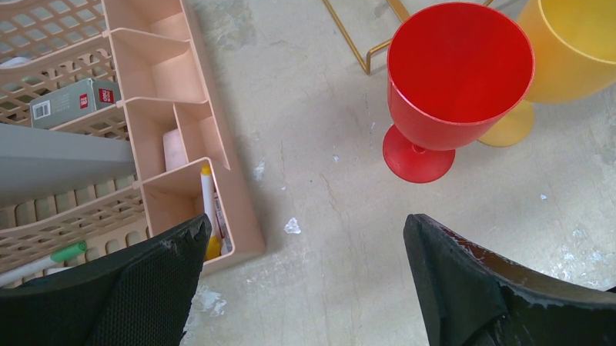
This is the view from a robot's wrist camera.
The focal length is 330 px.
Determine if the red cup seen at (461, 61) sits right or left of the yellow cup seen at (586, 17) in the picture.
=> Left.
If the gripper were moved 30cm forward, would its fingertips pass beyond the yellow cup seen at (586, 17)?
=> Yes.
